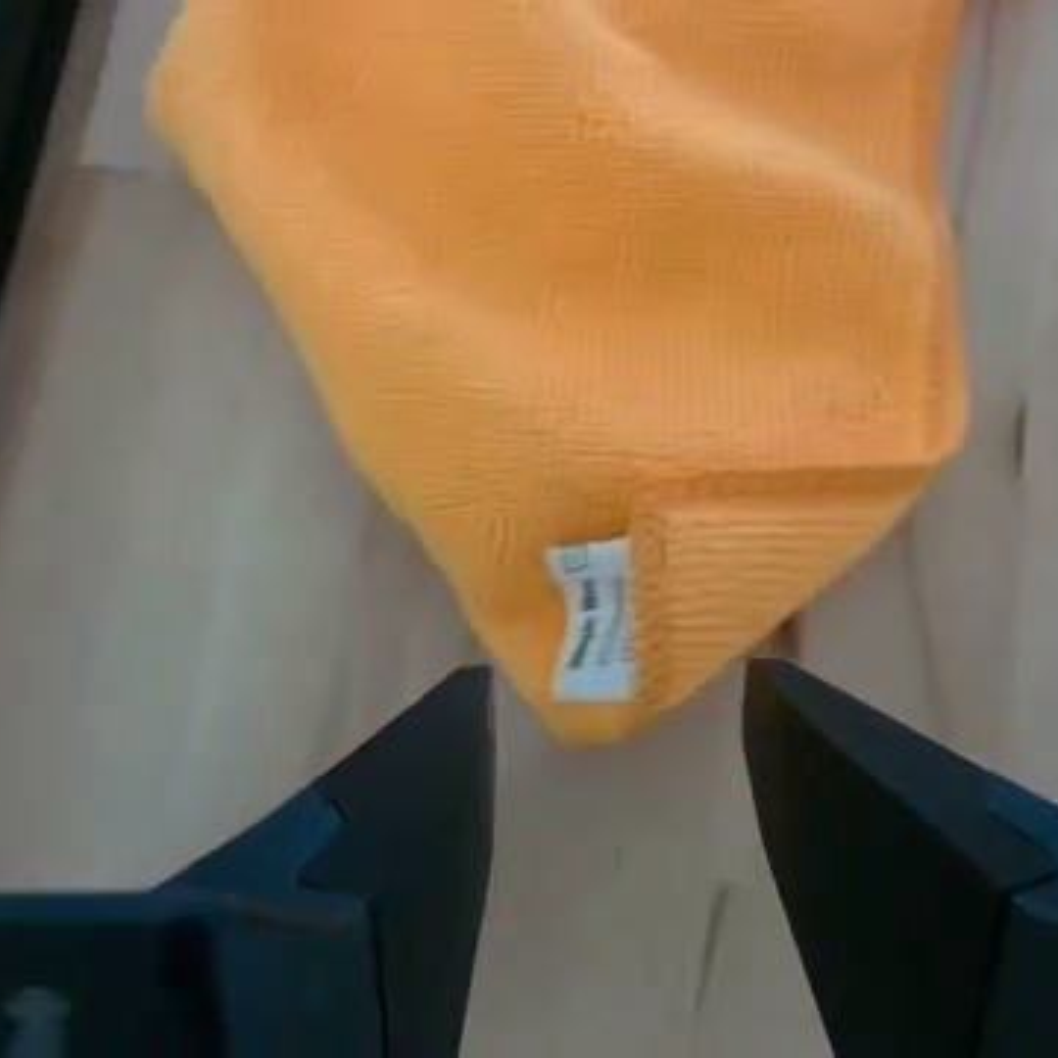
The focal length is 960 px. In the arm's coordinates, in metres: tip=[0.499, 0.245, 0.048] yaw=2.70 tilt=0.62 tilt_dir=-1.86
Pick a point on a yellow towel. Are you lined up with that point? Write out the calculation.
Yellow towel: at (580, 204)
Where the gripper would land if it went straight down: (619, 724)
Offset right in the picture ~ -0.004 m
Offset up in the picture ~ 0.081 m
Picture right, in the arm's axes = (cos(yaw), sin(yaw)) = (cos(2.70), sin(2.70)) = (-0.904, 0.427)
Picture up, in the arm's axes = (-sin(yaw), cos(yaw)) = (-0.427, -0.904)
Move = offset right * picture right + offset up * picture up = -0.004 * (-0.904, 0.427) + 0.081 * (-0.427, -0.904) = (-0.031, -0.075) m
Target = tip + move = (0.499, 0.245) + (-0.031, -0.075) = (0.468, 0.170) m
Length of the move = sqrt((-0.031)**2 + (-0.075)**2) = 0.081 m
Lined up (within 0.02 m)? 0.081 >= 0.02, so no
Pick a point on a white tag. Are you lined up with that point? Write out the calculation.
White tag: at (586, 562)
Where the gripper would land if it went straight down: (619, 724)
Offset right in the picture ~ -0.004 m
Offset up in the picture ~ 0.023 m
Picture right, in the arm's axes = (cos(yaw), sin(yaw)) = (cos(2.70), sin(2.70)) = (-0.904, 0.427)
Picture up, in the arm's axes = (-sin(yaw), cos(yaw)) = (-0.427, -0.904)
Move = offset right * picture right + offset up * picture up = -0.004 * (-0.904, 0.427) + 0.023 * (-0.427, -0.904) = (-0.006, -0.023) m
Target = tip + move = (0.499, 0.245) + (-0.006, -0.023) = (0.493, 0.222) m
Length of the move = sqrt((-0.006)**2 + (-0.023)**2) = 0.024 m
Lined up (within 0.02 m)? 0.024 >= 0.02, so no
